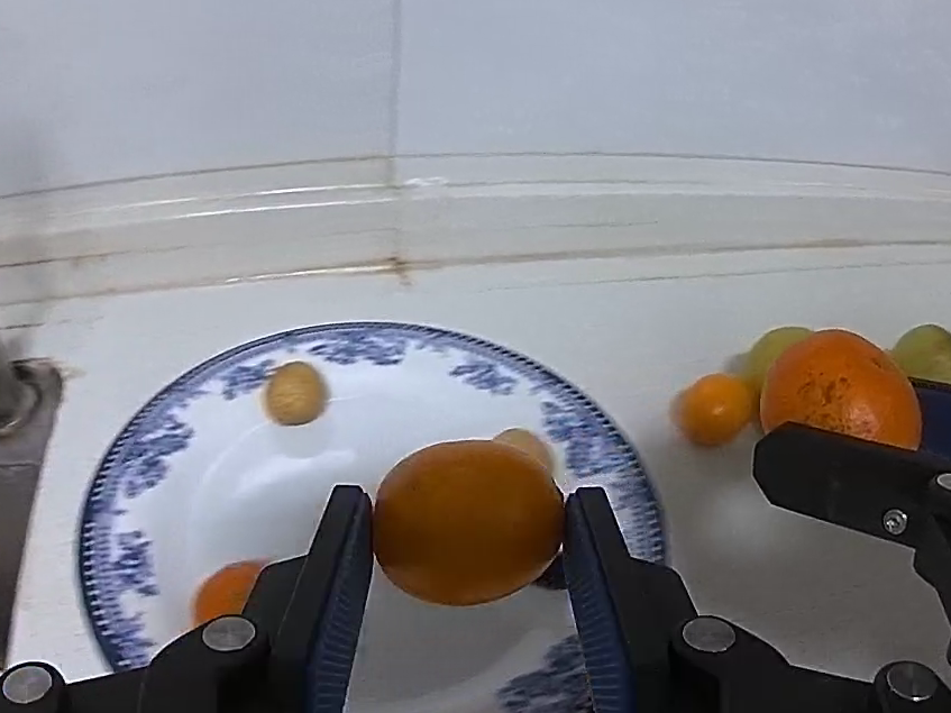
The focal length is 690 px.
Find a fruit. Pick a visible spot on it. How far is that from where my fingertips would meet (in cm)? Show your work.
Where the fingertips would meet: pixel (465, 511), depth: about 13.1 cm
Fruit: pixel (465, 512), depth: about 11.1 cm
Forward = object depth - fingertip depth = 11.1 - 13.1 = -2.0 cm
Right of the fingertips: about 0.0 cm
Down from the fingertips: about -0.5 cm
Total distance = sqrt(forward^2 + right^2 + down^2) = sqrt((-2.0)^2 + 0.0^2 + (-0.5)^2) = 2.1 cm
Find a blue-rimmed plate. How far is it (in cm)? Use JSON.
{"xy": [459, 695], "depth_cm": 19.6}
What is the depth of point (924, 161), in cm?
46.7
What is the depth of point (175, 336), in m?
0.33
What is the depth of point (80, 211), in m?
0.34
